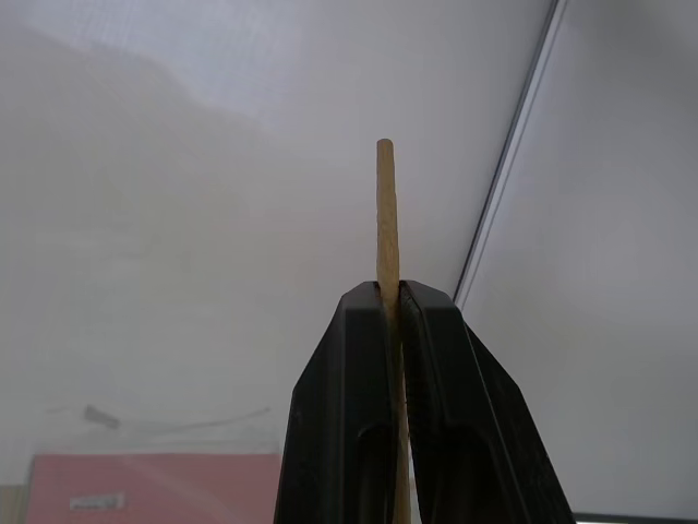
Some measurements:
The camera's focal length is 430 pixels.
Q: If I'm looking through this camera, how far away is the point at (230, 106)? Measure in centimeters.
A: Roughly 44 centimeters.
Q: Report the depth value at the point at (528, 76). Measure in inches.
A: Roughly 22 inches.
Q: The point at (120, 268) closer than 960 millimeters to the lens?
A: Yes.
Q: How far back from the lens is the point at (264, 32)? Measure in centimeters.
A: Roughly 43 centimeters.
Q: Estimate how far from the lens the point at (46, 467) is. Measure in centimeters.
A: Roughly 44 centimeters.
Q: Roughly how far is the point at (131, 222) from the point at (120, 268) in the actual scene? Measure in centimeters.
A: Roughly 5 centimeters.
